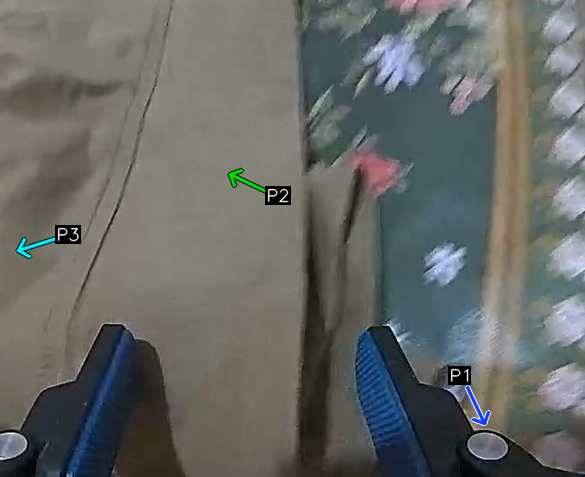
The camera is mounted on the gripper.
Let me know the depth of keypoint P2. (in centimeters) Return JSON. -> {"answer_cm": 15.9}
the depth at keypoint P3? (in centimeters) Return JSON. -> {"answer_cm": 15.0}
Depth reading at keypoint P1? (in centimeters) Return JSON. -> {"answer_cm": 12.0}
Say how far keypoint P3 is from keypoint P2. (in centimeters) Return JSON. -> {"answer_cm": 6.8}
